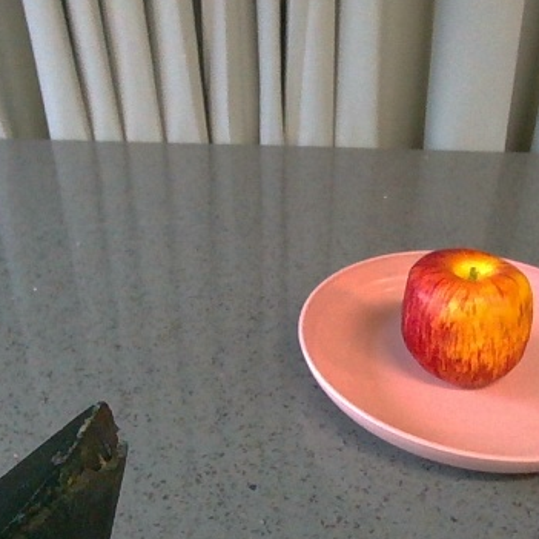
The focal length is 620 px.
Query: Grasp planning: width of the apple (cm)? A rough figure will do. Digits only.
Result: 7
